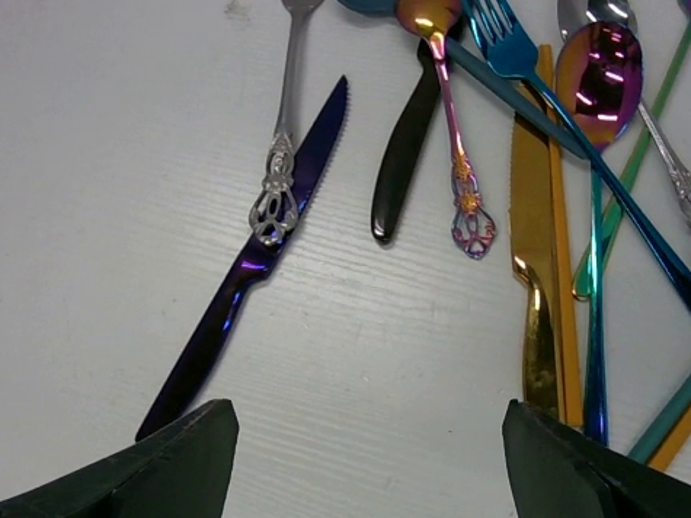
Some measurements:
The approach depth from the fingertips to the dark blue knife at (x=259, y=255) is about 13.4 cm.
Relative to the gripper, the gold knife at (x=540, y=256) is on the right.
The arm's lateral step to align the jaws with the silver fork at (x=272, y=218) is 4.7 cm left.
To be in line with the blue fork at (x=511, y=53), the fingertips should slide 6.9 cm right.
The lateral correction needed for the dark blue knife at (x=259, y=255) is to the left.
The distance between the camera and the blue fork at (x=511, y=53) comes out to 27.8 cm.
